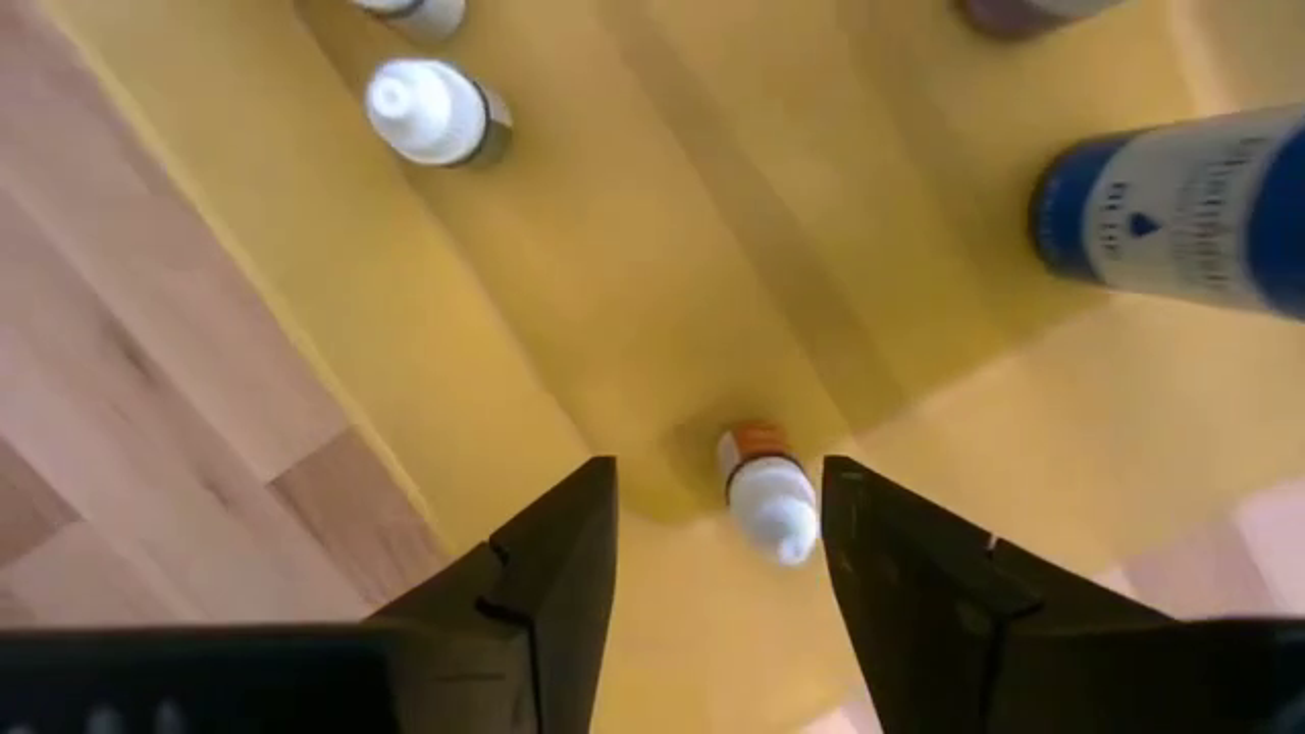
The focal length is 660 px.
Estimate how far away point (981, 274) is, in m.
0.162
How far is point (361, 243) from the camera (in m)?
0.160
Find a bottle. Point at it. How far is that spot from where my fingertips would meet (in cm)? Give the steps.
Where the fingertips would meet: pixel (722, 482), depth ≈ 10.9 cm
Bottle: pixel (1167, 211), depth ≈ 11.4 cm
Ahead = object depth − fingertip depth = 11.4 − 10.9 = 0.5 cm
Right of the fingertips ≈ 7.8 cm
Down from the fingertips ≈ -4.6 cm
Total distance = √(ahead² + right² + down²) = √(0.5² + 7.8² + (-4.6)²) = 9.1 cm
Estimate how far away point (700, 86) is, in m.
0.151
